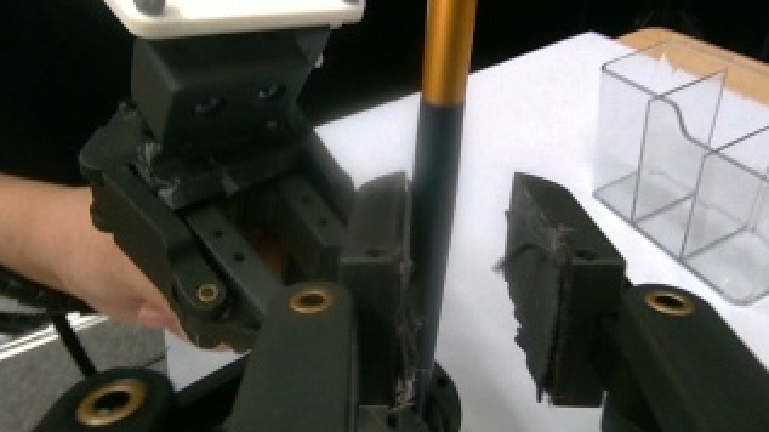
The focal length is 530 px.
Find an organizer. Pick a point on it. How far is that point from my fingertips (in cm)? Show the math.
Where the fingertips would meet: pixel (448, 226), depth ≈ 11.2 cm
Organizer: pixel (733, 146), depth ≈ 28.8 cm
Forward = object depth − fingertip depth = 28.8 − 11.2 = 17.6 cm
Right of the fingertips ≈ 17.1 cm
Down from the fingertips ≈ -3.4 cm
Total distance = √(forward² + right² + down²) = √(17.6² + 17.1² + (-3.4)²) = 24.8 cm
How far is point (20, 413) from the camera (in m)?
1.118
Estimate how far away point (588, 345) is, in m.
0.076
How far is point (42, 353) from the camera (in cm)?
124.1
